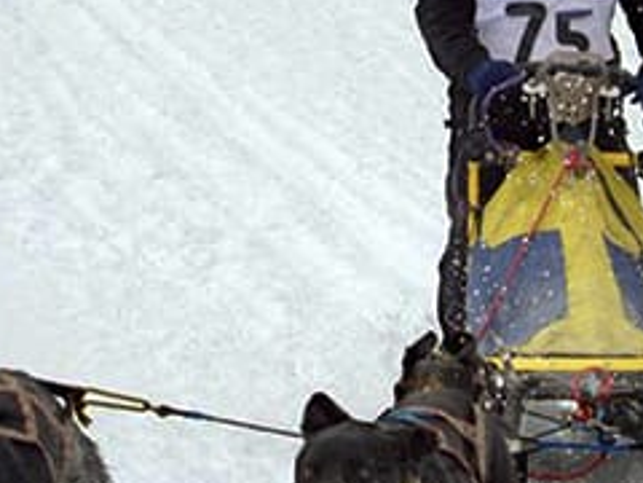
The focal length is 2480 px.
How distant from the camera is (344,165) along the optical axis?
37.8 ft

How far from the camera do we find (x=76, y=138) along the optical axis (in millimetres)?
12016

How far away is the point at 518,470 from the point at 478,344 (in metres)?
0.75

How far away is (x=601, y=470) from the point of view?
7253 mm

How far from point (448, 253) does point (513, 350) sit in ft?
2.92

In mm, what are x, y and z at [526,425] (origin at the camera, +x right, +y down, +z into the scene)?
(607, 544, 7334)

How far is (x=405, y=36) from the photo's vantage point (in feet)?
46.4

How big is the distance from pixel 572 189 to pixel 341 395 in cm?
152

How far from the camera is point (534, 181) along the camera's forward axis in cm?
734

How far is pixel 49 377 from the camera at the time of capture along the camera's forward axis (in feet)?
28.4

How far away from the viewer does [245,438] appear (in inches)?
316

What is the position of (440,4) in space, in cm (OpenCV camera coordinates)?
(36, -72, 754)

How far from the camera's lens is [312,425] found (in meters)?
4.98

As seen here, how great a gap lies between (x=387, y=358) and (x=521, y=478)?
251 cm

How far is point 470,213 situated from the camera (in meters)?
7.49

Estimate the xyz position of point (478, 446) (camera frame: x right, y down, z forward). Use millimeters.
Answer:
(344, 449, 5424)
